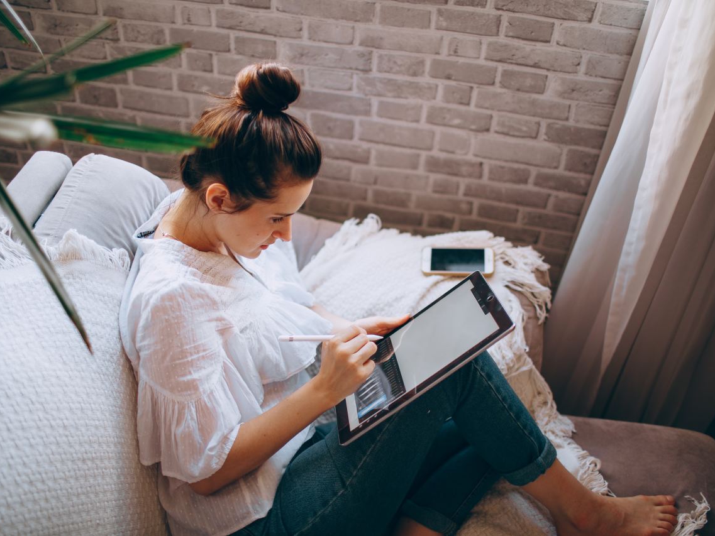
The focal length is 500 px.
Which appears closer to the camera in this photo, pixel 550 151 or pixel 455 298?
pixel 455 298

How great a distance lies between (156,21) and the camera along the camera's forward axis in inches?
60.8

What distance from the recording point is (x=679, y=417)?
4.94 feet

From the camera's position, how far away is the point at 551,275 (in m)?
1.92

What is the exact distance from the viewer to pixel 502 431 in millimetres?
955

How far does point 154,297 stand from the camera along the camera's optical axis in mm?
806

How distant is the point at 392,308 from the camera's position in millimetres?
1265

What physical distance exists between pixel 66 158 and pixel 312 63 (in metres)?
0.77

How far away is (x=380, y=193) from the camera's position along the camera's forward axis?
1.82m

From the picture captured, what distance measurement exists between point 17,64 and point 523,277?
177 cm

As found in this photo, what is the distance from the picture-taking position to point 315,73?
1593mm

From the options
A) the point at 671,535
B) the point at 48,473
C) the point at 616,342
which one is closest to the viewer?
the point at 48,473

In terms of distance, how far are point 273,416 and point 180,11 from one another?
1299 millimetres

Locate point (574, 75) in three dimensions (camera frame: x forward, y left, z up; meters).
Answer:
(1.50, -0.65, 0.58)

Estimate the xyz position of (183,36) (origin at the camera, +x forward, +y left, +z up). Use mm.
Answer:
(1569, 550, 730)

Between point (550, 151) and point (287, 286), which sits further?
point (550, 151)

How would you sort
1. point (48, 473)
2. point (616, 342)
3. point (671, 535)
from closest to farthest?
1. point (48, 473)
2. point (671, 535)
3. point (616, 342)

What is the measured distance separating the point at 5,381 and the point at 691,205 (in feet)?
4.62

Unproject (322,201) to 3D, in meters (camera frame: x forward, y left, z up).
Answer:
(1.87, 0.13, 0.25)

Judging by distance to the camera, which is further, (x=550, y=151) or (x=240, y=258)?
(x=550, y=151)

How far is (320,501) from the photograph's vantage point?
34.4 inches

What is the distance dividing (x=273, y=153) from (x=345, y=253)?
610 mm

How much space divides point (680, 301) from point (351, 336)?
93 centimetres
